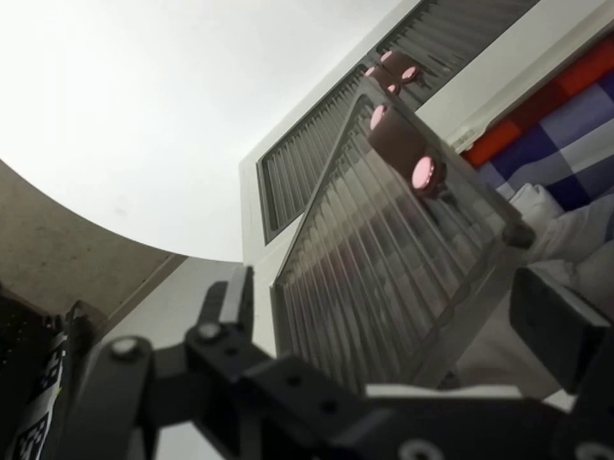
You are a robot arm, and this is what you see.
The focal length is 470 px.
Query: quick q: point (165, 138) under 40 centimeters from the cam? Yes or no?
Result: No
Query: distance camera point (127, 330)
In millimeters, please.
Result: It's 1503 millimeters away.
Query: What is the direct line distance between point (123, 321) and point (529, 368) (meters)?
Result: Just about 1.472 meters.
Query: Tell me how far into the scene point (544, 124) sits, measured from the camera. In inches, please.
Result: 14.2 inches.
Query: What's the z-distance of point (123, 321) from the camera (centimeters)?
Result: That's 157.9 centimeters.
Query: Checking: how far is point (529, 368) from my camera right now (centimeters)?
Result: The depth is 35.5 centimeters.
